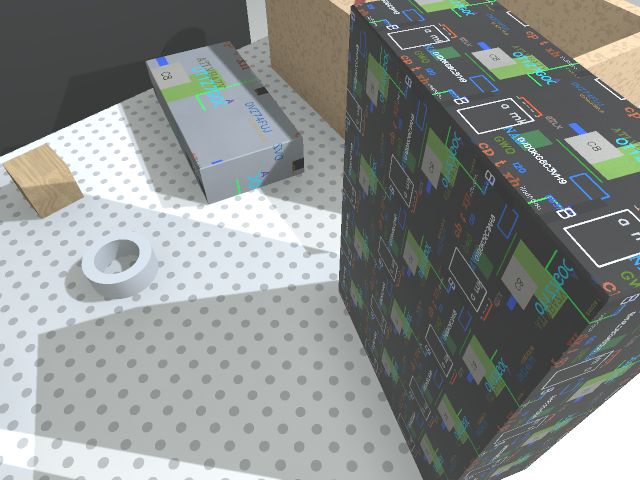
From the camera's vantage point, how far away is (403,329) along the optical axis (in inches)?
9.11

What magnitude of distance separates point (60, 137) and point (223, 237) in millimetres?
217

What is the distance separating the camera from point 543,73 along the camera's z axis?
0.515 feet

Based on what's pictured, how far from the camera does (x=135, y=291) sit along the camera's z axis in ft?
1.130

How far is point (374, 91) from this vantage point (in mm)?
190

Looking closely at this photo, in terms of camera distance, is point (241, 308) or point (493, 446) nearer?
point (493, 446)

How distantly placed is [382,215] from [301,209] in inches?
7.40

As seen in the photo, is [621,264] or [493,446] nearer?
[621,264]

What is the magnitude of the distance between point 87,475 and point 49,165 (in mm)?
239

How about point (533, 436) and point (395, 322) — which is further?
point (395, 322)

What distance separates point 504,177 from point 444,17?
0.294 ft

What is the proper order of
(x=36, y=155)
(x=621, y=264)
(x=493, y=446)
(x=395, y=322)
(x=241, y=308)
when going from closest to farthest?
(x=621, y=264)
(x=493, y=446)
(x=395, y=322)
(x=241, y=308)
(x=36, y=155)

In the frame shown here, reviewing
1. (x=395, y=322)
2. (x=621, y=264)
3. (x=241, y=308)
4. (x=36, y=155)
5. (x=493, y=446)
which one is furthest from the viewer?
(x=36, y=155)

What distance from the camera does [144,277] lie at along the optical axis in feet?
1.126

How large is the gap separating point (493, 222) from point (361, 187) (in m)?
0.108

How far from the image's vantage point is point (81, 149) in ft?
1.484

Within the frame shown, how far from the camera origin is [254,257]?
1.207 feet

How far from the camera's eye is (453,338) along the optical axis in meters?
0.179

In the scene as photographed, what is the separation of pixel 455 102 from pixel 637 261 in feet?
0.224

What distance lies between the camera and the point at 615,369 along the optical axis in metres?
0.153

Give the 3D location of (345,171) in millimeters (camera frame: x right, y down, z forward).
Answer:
(14, -37, 255)

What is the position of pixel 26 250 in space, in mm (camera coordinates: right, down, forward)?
(-230, 8, 374)

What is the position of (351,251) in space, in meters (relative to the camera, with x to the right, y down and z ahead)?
(0.019, 0.007, 0.285)
